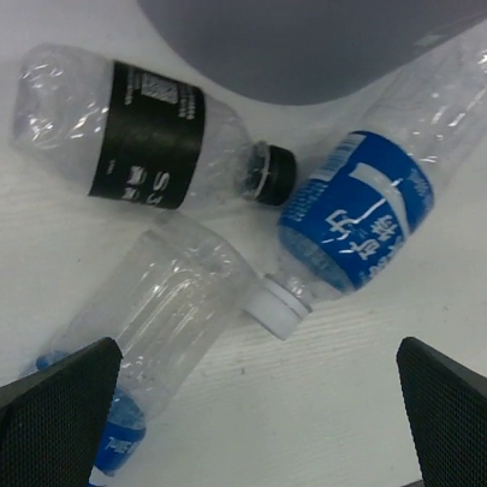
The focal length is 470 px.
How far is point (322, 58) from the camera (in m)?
0.19
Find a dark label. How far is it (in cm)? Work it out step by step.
Pixel: (154, 129)
Edges: (139, 202), (163, 77)
Span in pixels = √((163 - 139)² + (202 - 77)²) = 127 px
True span ≈ 5.8 cm
Depth = focal length · true span / span in pixels = 470 · 5.8 / 127 = 21.5 cm
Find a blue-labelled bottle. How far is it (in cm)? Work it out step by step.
Pixel: (351, 215)
Edges: (343, 139), (427, 212)
Span in pixels = √((427 - 343)² + (212 - 139)²) = 111 px
True span ≈ 5.9 cm
Depth = focal length · true span / span in pixels = 470 · 5.9 / 111 = 25.0 cm
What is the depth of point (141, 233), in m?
0.26
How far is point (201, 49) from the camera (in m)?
0.23
